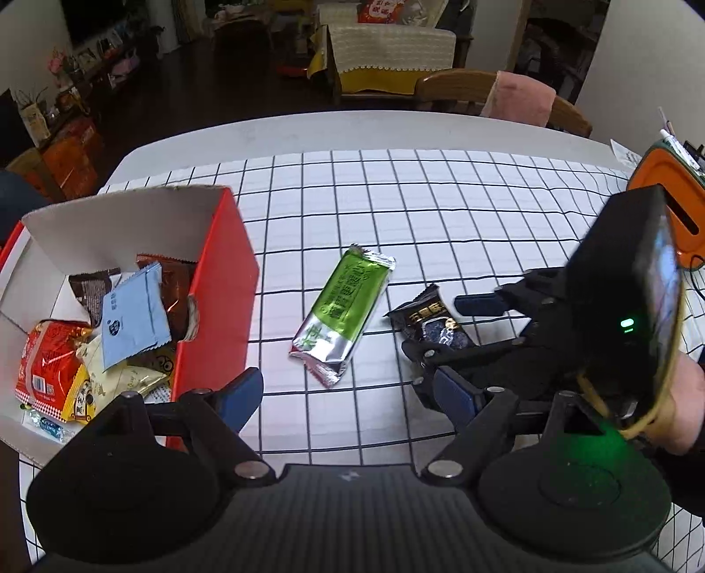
Say the depth of the surface at (551, 277). Report lengths in cm. Answer: 20.2
Which is nearer to us in this shot, the surface at (403, 13) or the surface at (170, 180)? Answer: surface at (170, 180)
What's the camera depth reading for the surface at (94, 448) in cm? Answer: 5.3
Tell me if the surface at (449, 254) is beyond 48 centimetres from the camera. Answer: no
How far is the surface at (229, 370) from me, looking through this camera in cm? Answer: 22.4
